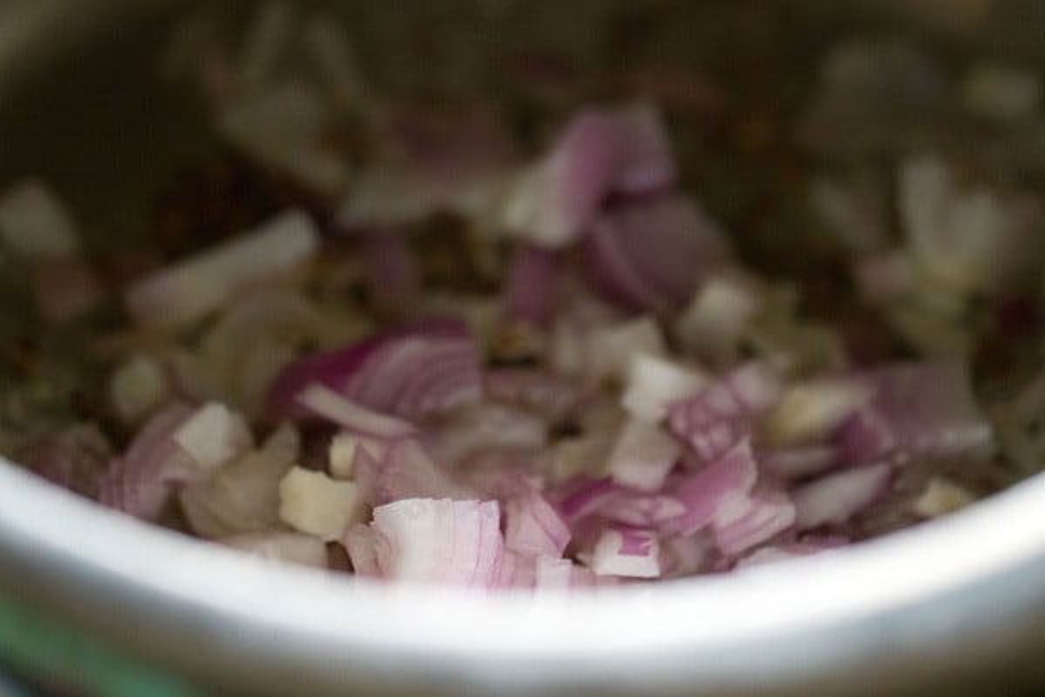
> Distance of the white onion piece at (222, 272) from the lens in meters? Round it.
~0.22 m
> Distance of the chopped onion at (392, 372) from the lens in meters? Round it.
~0.21 m
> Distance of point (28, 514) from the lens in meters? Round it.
~0.15 m
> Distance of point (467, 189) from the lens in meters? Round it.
~0.23 m
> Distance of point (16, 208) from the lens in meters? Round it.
~0.21 m
